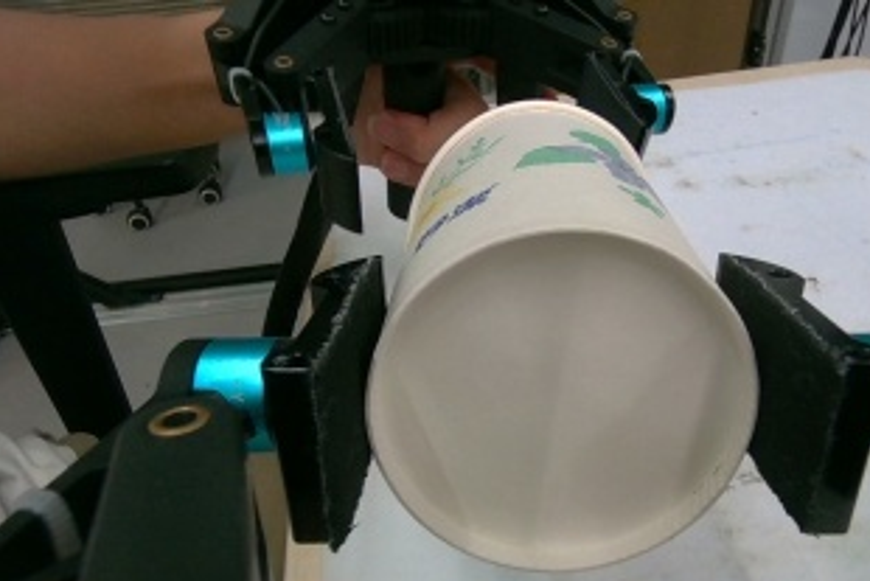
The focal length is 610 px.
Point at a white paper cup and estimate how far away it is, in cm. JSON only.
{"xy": [562, 402], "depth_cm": 8.3}
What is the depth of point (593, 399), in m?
0.08
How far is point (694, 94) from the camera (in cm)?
55.6
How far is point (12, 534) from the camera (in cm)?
6.3
